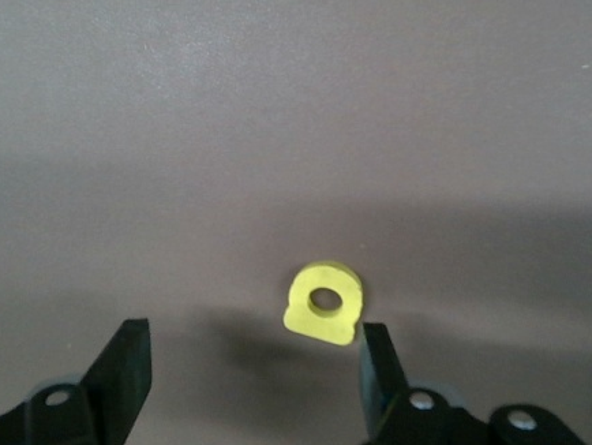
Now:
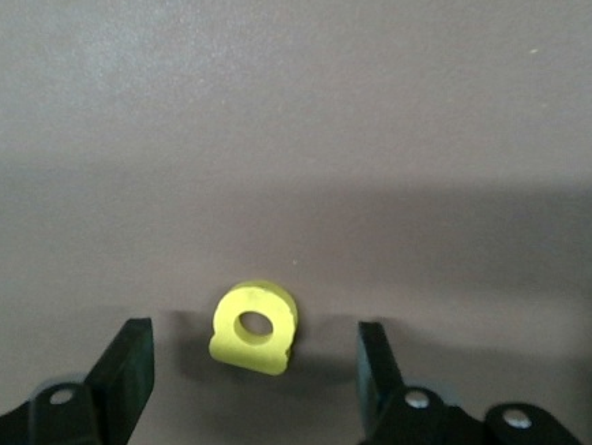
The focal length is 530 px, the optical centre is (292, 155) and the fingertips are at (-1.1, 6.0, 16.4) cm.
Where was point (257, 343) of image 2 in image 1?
[327, 316]
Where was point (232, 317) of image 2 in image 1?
[306, 292]
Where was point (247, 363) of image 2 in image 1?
[318, 334]
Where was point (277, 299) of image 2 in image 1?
[347, 277]
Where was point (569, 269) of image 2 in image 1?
out of view
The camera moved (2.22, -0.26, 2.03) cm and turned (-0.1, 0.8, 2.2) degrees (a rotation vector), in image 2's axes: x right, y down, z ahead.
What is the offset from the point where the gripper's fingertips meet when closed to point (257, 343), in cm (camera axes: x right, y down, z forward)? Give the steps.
In image 1: (327, 316)
Lens distortion: small
Corrected for the turn = (327, 316) rotated by (0.1, -0.8, -2.2) degrees = (326, 314)
Shift in x = 326 − 257 = 69 px
Pixels from centre = 326 − 292 = 34 px
Depth = (focal length × move right − pixels from centre × move ahead) ÷ shift = (530 × 2.22 − 34 × 2.03) ÷ 69 = (1176.6 − 69.02) ÷ 69 = 1107.58 ÷ 69 = 16.1 cm
Right of the camera = (x − centre x) × depth ÷ focal length = (257 − 292) × 16.1 ÷ 530 = -1.1 cm
Down from the camera = (y − centre y) × depth ÷ focal length = (343 − 155) × 16.1 ÷ 530 = 5.7 cm
Offset = (right, down, depth) − fingertips = (-1.1, 5.7, 16.1) − (-1.1, 6.0, 16.4) = (0.0, -0.3, -0.3) cm
Between the fingers? yes
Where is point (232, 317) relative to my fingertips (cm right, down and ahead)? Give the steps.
In image 1: (306, 292)
Lens distortion: small
Corrected for the turn = (306, 292) rotated by (0.1, -0.8, -2.2) degrees = (304, 290)
Shift in x = 304 − 232 = 72 px
Pixels from centre = 304 − 292 = 12 px
Depth = (focal length × move right − pixels from centre × move ahead) ÷ shift = (530 × 2.22 − 12 × 2.03) ÷ 72 = (1176.6 − 24.36) ÷ 72 = 1152.24 ÷ 72 = 16.0 cm
Right of the camera = (x − centre x) × depth ÷ focal length = (232 − 292) × 16.0 ÷ 530 = -1.8 cm
Down from the camera = (y − centre y) × depth ÷ focal length = (317 − 155) × 16.0 ÷ 530 = 4.9 cm
Offset = (right, down, depth) − fingertips = (-1.8, 4.9, 16.0) − (-1.1, 6.0, 16.4) = (-0.7, -1.1, -0.4) cm
Between the fingers? maybe
